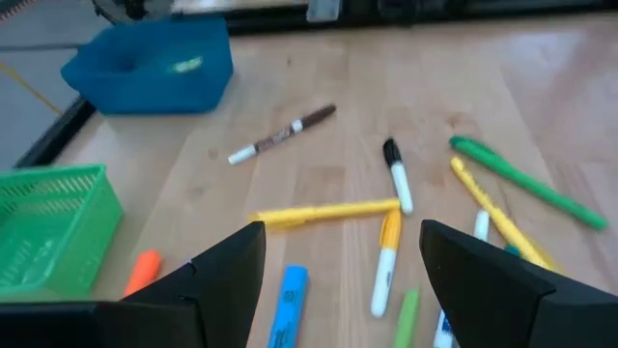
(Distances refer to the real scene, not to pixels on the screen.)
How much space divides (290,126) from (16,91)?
2.753 meters

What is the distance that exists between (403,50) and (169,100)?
317mm

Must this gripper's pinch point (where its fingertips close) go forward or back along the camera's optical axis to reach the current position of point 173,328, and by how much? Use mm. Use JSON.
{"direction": "back", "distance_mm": 59}

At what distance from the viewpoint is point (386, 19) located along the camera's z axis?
47.6cm

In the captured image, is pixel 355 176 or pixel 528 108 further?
pixel 528 108

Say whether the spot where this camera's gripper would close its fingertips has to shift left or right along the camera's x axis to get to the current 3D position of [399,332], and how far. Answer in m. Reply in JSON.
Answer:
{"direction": "right", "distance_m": 0.049}

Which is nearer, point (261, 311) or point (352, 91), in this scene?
point (261, 311)

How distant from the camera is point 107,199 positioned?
27.6 cm

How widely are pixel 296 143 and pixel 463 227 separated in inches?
7.20

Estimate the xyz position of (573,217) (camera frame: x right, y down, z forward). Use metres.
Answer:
(0.213, 0.033, 0.252)

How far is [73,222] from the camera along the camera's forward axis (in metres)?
0.237

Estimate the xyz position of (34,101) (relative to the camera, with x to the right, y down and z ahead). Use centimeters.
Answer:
(-183.5, -50.3, 204.8)

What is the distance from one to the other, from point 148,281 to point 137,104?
240mm

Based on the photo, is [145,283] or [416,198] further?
[416,198]

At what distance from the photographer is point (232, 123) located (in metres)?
0.378

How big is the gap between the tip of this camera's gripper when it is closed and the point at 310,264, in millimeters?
153

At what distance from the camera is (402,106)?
36.2 cm

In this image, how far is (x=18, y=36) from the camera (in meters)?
2.748

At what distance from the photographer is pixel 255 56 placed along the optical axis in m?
0.470

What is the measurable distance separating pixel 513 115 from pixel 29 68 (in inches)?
125.53

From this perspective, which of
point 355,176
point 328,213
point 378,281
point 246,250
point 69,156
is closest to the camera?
point 246,250

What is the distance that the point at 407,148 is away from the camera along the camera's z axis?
0.321 metres

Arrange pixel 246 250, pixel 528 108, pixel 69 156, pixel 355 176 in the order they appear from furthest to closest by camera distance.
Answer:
1. pixel 69 156
2. pixel 528 108
3. pixel 355 176
4. pixel 246 250

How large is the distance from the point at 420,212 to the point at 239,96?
27.2cm

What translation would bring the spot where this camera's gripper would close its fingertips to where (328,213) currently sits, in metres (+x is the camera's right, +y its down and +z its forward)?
(0.005, 0.013, 0.165)

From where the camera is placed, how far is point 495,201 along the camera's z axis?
0.271 meters

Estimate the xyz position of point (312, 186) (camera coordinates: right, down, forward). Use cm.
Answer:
(0.1, 0.9, 30.4)
